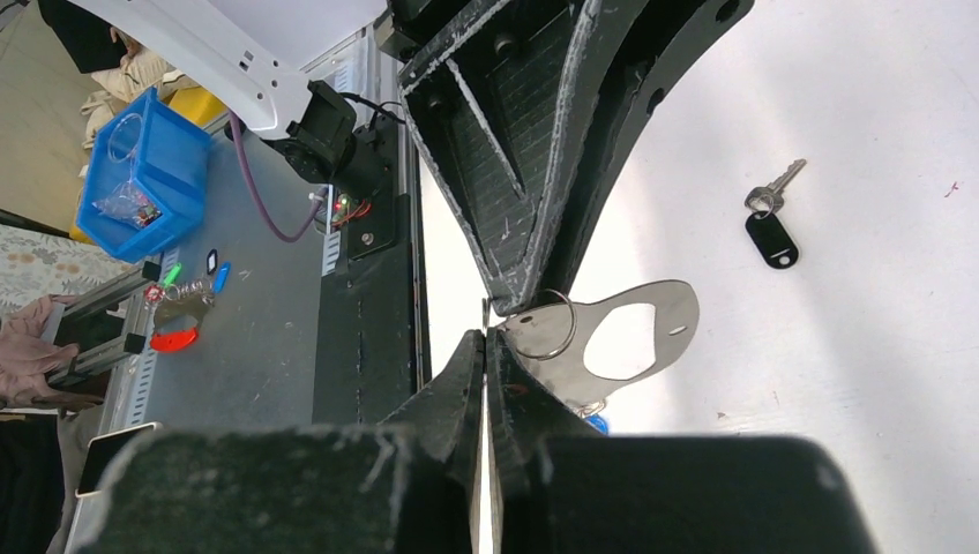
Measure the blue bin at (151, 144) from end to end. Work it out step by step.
True size ≈ 24.9 cm
Endpoints: (94, 242), (194, 125)
Apparent size = √((194 − 94)² + (242 − 125)²) = 154 px
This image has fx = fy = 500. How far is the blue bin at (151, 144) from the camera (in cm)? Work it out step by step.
Distance from the camera = focal length × true size / apparent size = 500 × 24.9 / 154 = 80.8 cm
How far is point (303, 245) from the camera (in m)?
0.647
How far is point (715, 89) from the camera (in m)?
0.431
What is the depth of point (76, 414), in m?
0.916
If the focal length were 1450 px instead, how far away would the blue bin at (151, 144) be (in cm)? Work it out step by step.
Distance from the camera = focal length × true size / apparent size = 1450 × 24.9 / 154 = 234.4 cm
